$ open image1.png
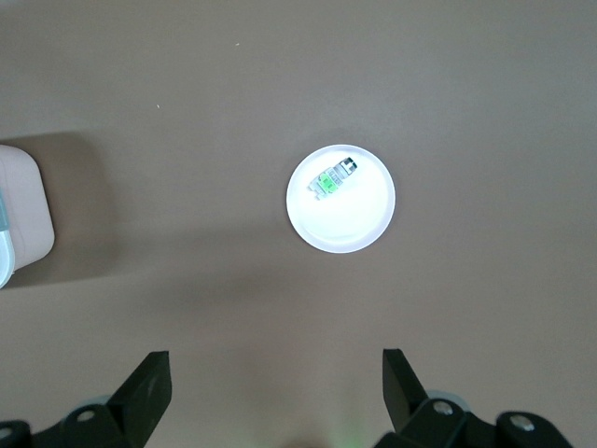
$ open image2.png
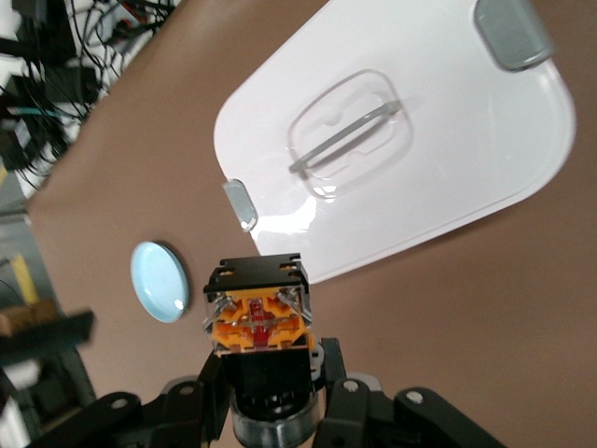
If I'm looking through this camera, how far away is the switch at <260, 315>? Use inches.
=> 5 in.
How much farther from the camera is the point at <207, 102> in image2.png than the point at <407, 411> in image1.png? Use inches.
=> 20 in.
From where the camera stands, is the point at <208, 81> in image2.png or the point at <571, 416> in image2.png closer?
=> The point at <571, 416> in image2.png.
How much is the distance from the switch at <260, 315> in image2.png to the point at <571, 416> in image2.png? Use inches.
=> 19 in.
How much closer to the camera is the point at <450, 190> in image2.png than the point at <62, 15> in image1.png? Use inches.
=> 11 in.
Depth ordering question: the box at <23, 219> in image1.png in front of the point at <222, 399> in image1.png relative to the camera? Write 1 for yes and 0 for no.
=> 1
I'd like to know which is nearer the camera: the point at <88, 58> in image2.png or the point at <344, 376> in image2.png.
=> The point at <344, 376> in image2.png.
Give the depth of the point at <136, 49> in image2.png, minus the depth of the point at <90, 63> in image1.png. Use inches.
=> 5 in.
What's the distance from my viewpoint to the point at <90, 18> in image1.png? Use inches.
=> 23 in.
